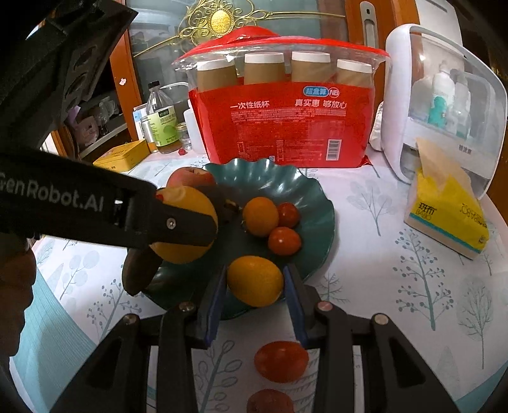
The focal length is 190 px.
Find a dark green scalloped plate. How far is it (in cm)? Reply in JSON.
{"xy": [242, 179], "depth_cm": 28.7}
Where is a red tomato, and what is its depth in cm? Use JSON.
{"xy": [281, 362], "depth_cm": 9.8}
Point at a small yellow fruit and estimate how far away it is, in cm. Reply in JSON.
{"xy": [254, 280], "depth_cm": 10.7}
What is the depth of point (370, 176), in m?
0.282
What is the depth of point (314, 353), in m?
0.119
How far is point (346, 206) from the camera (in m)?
0.235
